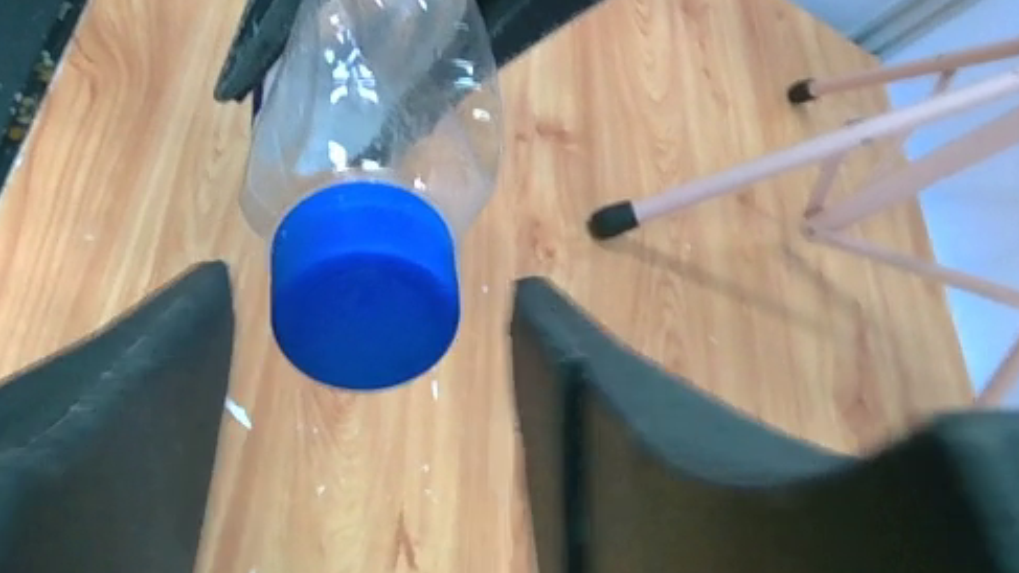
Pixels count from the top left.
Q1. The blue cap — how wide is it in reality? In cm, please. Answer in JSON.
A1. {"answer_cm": 2.8}

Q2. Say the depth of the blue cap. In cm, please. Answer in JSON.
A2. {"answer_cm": 13.5}

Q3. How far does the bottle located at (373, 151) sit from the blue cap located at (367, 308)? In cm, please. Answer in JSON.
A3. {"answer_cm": 3.1}

